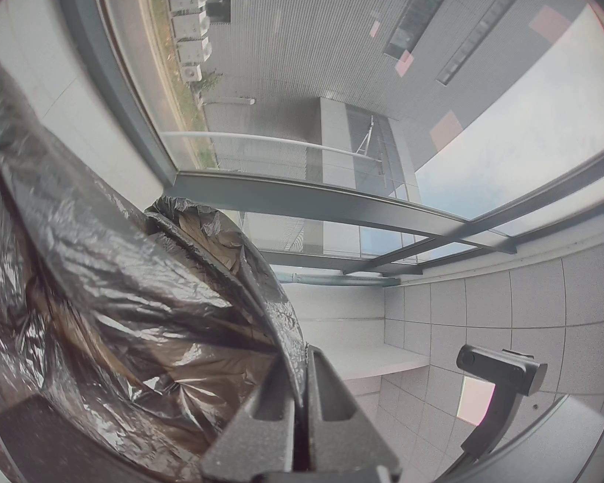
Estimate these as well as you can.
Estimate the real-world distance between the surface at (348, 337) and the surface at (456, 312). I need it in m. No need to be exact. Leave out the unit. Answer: 2.0
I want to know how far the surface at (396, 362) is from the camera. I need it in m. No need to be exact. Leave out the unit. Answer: 2.2
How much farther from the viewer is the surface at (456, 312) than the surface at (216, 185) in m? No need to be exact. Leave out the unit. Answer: 1.2
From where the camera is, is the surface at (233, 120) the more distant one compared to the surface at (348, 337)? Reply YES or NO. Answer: NO
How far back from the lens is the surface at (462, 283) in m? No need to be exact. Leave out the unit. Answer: 2.0
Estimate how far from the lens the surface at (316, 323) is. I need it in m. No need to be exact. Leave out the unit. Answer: 3.3
